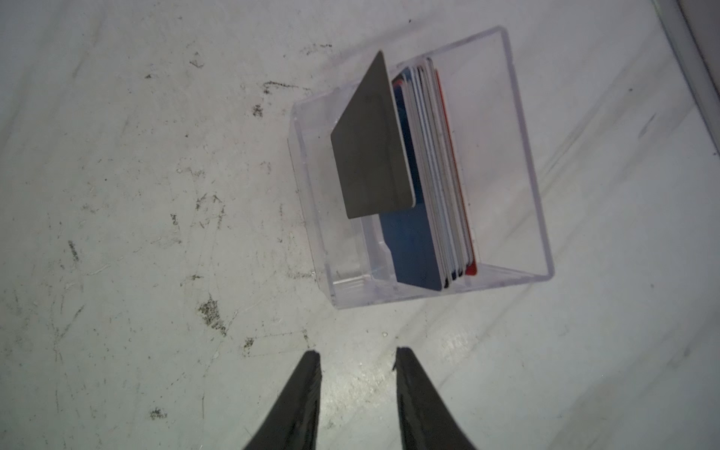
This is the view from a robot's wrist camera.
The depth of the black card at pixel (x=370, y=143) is 11.1cm.
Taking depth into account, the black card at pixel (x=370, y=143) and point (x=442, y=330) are 13.1cm apart.
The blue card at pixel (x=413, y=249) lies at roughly 11.7cm from the camera.
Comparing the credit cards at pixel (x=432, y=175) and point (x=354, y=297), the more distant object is point (x=354, y=297).
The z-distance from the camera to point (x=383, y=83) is 9.1cm.
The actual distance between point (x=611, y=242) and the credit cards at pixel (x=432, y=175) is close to 15.1cm.
